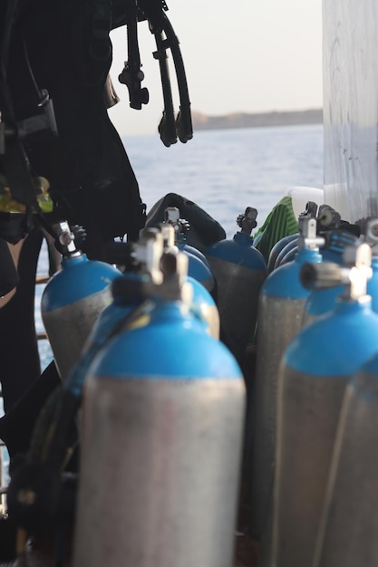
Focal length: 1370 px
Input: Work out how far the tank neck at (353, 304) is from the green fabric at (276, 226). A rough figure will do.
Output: 1.4 m
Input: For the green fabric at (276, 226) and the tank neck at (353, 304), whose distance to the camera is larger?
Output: the green fabric
